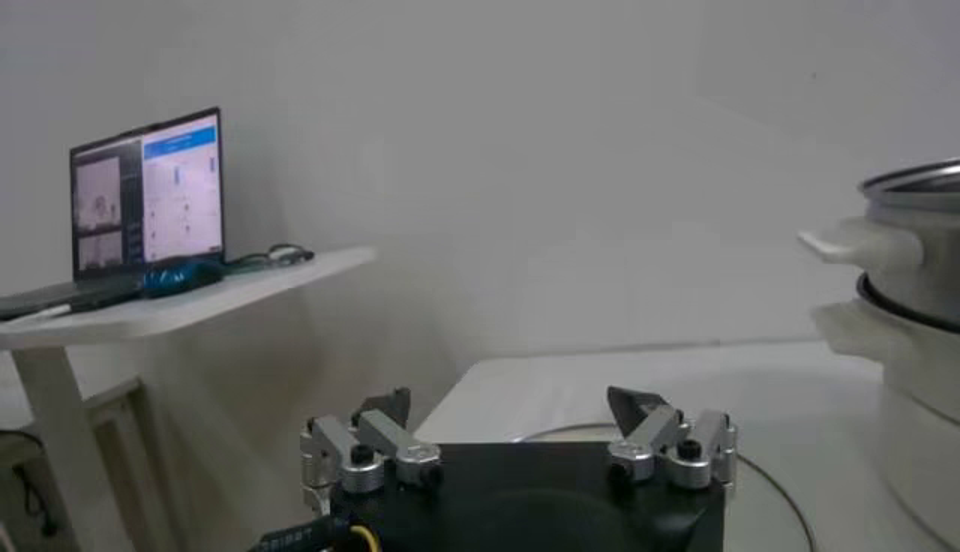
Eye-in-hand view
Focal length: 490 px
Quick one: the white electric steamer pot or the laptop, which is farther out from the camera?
The laptop.
